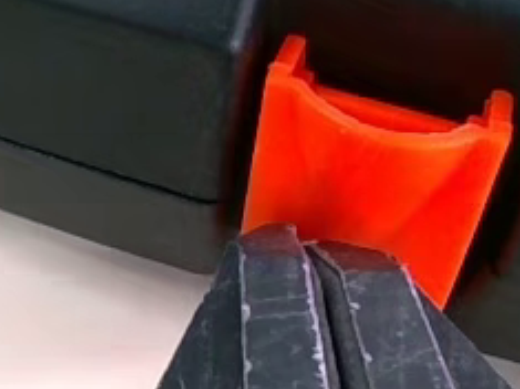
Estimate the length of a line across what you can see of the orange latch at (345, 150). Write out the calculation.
Real size ≈ 2.6 cm
Opposite edges: (258, 117), (485, 205)
Apparent size = √((485 - 258)² + (205 - 117)²) = 243 px
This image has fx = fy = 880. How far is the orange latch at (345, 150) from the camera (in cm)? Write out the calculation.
Distance = focal length · real size / apparent size = 880 · 2.6 / 243 = 9.4 cm
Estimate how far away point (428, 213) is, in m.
0.092
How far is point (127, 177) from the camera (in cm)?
11.7
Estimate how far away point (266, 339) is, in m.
0.070
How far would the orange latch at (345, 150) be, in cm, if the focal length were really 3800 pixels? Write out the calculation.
Distance = focal length · real size / apparent size = 3800 · 2.6 / 243 = 40.7 cm
